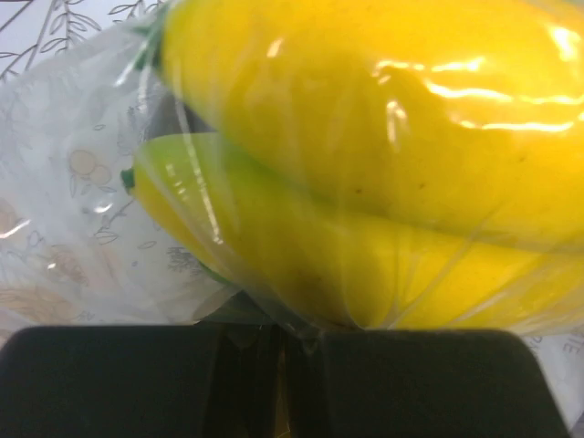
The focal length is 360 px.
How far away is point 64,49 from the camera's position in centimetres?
12.6

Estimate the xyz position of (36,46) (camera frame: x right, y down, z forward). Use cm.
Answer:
(-8.7, -6.2, 12.4)

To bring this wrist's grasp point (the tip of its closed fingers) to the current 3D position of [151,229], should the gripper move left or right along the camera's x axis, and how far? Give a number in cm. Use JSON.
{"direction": "left", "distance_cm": 5.7}

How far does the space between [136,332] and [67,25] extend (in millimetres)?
134

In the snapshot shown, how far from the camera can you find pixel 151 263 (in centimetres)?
16.3

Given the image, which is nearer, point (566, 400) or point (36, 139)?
point (36, 139)

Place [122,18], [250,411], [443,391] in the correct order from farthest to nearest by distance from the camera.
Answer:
[122,18] → [250,411] → [443,391]

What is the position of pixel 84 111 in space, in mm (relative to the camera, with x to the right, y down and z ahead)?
(-76, -42, 134)

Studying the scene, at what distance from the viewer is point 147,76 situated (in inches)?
5.32

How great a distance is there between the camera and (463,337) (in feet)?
0.11

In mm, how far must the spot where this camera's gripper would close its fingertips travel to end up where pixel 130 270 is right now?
70

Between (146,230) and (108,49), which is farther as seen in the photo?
(146,230)

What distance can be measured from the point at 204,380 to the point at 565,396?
0.31m

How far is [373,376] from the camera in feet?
0.10

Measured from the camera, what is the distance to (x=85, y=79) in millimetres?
130

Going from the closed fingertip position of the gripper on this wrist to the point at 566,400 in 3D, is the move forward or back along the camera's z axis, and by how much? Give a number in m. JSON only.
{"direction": "forward", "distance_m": 0.096}

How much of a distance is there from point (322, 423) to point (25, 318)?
180 mm

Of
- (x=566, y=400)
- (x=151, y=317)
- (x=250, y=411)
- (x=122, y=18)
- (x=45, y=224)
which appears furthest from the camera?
(x=566, y=400)

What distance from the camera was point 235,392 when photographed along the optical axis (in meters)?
0.05

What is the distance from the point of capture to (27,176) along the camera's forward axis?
140 millimetres

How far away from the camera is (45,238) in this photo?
0.496 feet

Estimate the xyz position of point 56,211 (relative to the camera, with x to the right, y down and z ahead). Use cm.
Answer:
(-9.5, -0.5, 14.7)

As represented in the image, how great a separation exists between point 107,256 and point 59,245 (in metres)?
0.02

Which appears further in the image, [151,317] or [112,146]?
[151,317]

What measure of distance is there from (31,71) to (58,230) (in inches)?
2.46

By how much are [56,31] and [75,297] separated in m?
0.11

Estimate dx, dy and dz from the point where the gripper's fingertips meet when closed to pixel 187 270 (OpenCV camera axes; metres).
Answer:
(-0.044, 0.004, 0.018)
